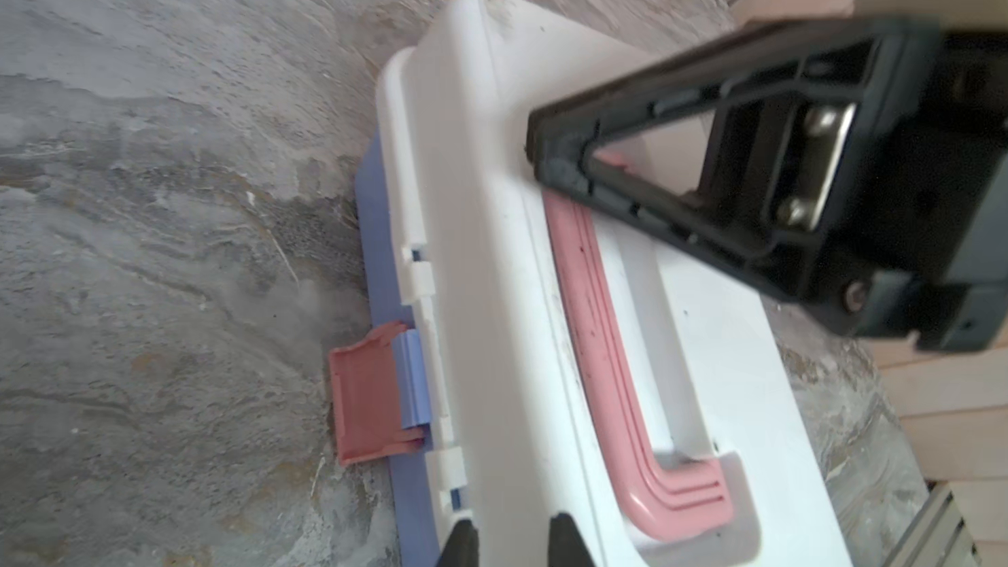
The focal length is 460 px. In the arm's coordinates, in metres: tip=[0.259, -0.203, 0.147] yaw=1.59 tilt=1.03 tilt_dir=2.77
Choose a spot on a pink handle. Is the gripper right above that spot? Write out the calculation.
Pink handle: pixel (609, 381)
Going straight down, the gripper lands at: (339, 531)
Offset right in the image ~ 0.039 m
Offset up in the image ~ 0.038 m
Image right, in the arm's axes = (cos(yaw), sin(yaw)) = (cos(1.59), sin(1.59)) = (-0.019, 1.000)
Image up, in the arm's axes = (-sin(yaw), cos(yaw)) = (-1.000, -0.019)
Move = offset right * image right + offset up * image up = 0.039 * (-0.019, 1.000) + 0.038 * (-1.000, -0.019) = (-0.039, 0.038) m
Goal = tip + move = (0.259, -0.203) + (-0.039, 0.038) = (0.220, -0.165) m
Distance to move = sqrt((-0.039)**2 + 0.038**2) = 0.054 m
Lined up (within 0.02 m)? 0.054 >= 0.02, so no
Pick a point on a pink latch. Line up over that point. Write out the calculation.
Pink latch: pixel (368, 402)
Going straight down, the gripper lands at: (339, 531)
Offset right in the image ~ -0.005 m (as if seen from straight overhead; perspective puts the point's pixel right of the landing spot)
Offset up in the image ~ 0.045 m
Image right, in the arm's axes = (cos(yaw), sin(yaw)) = (cos(1.59), sin(1.59)) = (-0.019, 1.000)
Image up, in the arm's axes = (-sin(yaw), cos(yaw)) = (-1.000, -0.019)
Move = offset right * image right + offset up * image up = -0.005 * (-0.019, 1.000) + 0.045 * (-1.000, -0.019) = (-0.045, -0.006) m
Goal = tip + move = (0.259, -0.203) + (-0.045, -0.006) = (0.214, -0.209) m
Distance to move = sqrt((-0.045)**2 + (-0.006)**2) = 0.045 m
Already lined up (within 0.02 m)? 0.045 >= 0.02, so no
